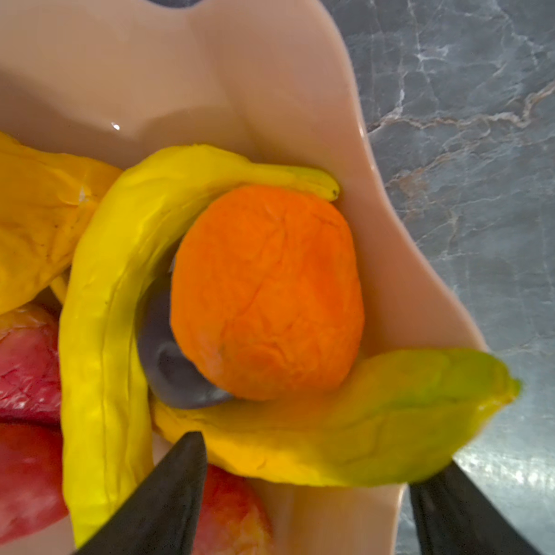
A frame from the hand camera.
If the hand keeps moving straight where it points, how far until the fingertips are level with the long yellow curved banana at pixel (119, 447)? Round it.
About 1 cm
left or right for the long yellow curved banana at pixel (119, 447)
Left
